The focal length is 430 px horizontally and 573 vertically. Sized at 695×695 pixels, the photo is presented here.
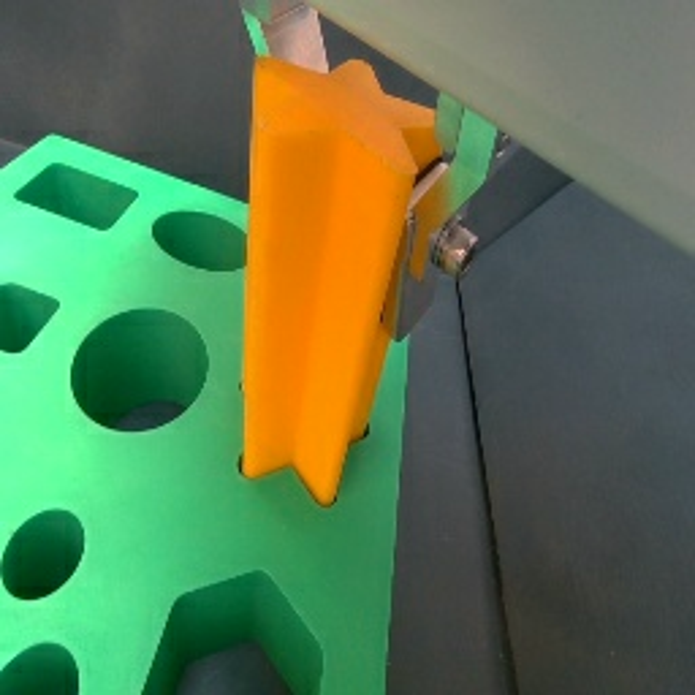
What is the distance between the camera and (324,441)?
0.465 feet

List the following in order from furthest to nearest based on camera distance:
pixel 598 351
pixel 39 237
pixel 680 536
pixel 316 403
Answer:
pixel 598 351, pixel 39 237, pixel 680 536, pixel 316 403

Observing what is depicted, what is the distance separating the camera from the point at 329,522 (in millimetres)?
151

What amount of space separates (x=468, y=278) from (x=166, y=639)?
28.4cm

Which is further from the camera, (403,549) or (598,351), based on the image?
(598,351)

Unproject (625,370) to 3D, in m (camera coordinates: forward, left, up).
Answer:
(0.218, -0.149, -0.009)

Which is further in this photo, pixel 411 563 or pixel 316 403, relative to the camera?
pixel 411 563

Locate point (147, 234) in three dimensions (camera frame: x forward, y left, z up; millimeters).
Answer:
(226, 103, 45)

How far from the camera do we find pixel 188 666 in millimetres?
156

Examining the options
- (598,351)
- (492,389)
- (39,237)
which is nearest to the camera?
(39,237)

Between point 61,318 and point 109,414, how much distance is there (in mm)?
44

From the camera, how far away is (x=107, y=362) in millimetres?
198

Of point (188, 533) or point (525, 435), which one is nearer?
point (188, 533)

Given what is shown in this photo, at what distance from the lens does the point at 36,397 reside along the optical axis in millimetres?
160

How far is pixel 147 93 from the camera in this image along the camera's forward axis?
310 mm

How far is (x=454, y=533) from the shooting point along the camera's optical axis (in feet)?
0.73

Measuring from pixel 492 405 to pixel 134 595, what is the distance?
0.21 meters

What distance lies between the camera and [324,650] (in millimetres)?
128

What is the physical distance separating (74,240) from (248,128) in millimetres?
150

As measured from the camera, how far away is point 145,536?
0.14 meters

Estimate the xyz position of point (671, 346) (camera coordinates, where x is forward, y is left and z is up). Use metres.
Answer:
(0.209, -0.165, 0.000)

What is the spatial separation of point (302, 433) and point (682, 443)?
169 mm

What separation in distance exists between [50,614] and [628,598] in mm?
209
